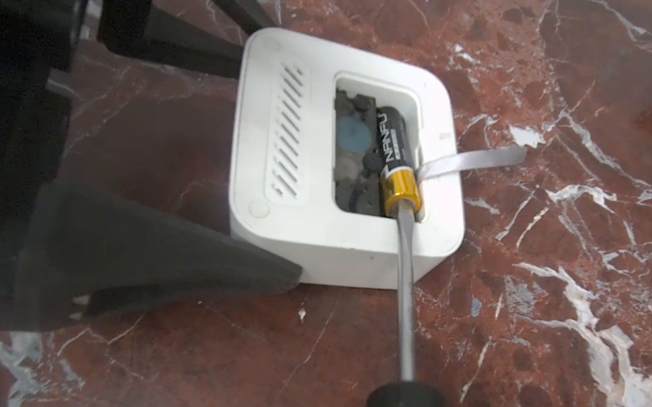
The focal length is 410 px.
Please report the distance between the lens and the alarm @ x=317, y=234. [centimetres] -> 13.8
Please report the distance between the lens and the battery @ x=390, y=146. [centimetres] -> 16.5
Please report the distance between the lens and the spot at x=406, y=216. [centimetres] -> 14.5
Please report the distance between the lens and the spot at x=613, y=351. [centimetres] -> 16.5
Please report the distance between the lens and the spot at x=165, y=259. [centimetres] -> 11.8
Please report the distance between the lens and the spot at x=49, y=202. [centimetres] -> 10.3
